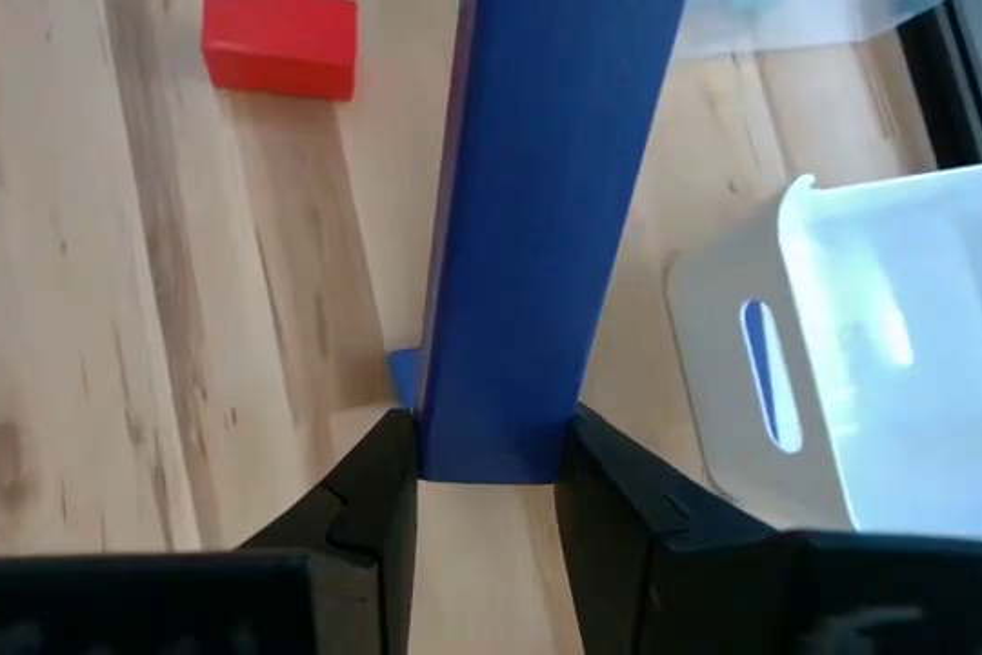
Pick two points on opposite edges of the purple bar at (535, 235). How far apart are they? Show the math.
Real size ≈ 2.4 cm
Endpoints: (440, 216), (614, 252)
Size in the image = sqrt((614 - 440)^2 + (252 - 216)^2) = 178 px
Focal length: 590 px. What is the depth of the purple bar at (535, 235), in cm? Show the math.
Distance = focal length * real size / size in the image = 590 * 2.4 / 178 = 8.0 cm
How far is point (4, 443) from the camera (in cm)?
21.9
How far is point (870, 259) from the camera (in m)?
0.301
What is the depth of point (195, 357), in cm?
23.6
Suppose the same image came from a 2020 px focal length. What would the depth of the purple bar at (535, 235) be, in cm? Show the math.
Distance = focal length * real size / size in the image = 2020 * 2.4 / 178 = 27.2 cm
